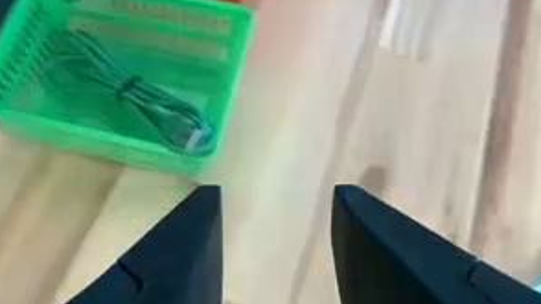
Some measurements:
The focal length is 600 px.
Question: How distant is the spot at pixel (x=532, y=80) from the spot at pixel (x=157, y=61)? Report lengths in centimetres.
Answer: Roughly 27.3cm in a straight line.

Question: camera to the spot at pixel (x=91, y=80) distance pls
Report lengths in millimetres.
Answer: 396mm or so.

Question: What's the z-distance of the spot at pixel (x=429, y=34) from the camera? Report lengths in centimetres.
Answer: Somewhere near 45.7cm.

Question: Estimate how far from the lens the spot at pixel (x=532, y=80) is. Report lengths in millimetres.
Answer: 444mm or so.

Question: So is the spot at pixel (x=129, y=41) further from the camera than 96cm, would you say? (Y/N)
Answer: N

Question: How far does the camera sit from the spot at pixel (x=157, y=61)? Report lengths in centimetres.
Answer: Roughly 42.5cm.

